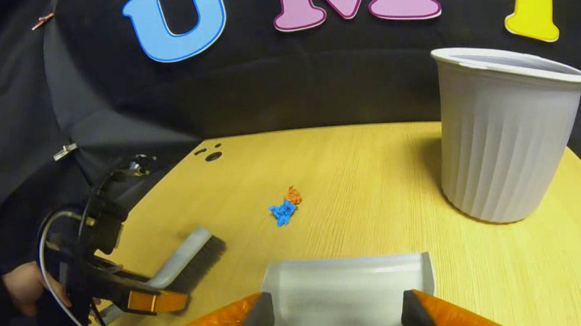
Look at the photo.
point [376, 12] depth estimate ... 43cm
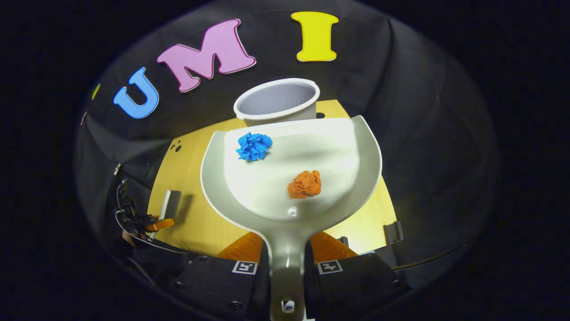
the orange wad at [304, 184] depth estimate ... 15cm
